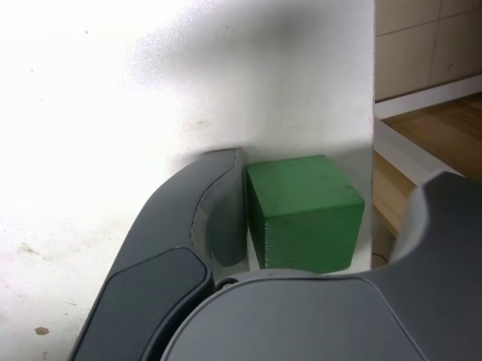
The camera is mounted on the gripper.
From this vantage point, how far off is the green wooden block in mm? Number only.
113
